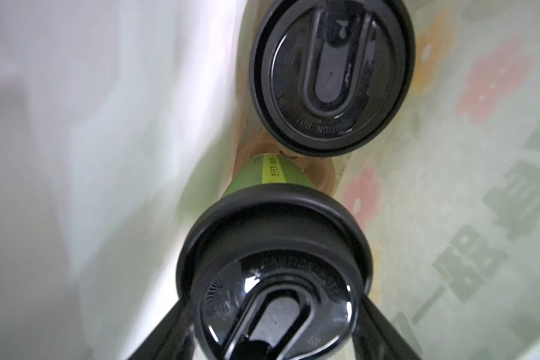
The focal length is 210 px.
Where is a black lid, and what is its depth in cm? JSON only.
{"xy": [274, 267], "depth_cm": 7.7}
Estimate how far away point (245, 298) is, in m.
0.078
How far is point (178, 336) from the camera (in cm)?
7.1
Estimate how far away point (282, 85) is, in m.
0.100
